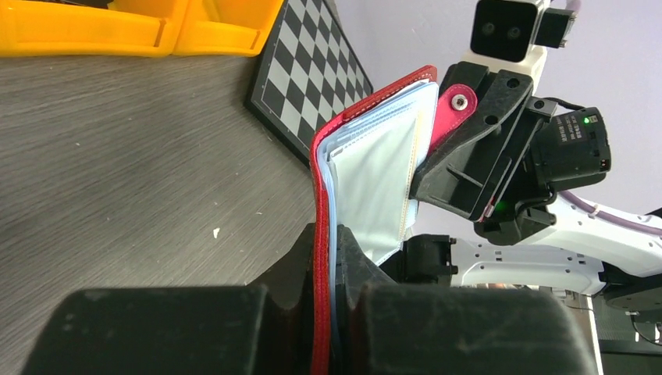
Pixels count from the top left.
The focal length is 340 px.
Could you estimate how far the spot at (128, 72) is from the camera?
26.1 centimeters
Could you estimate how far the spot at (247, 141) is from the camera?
37.4 centimeters
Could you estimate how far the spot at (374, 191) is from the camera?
15.5 centimeters
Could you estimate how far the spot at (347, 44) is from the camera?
63.4 centimeters
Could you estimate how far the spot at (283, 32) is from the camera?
43.6 centimeters
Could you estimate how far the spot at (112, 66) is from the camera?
25.1 centimeters
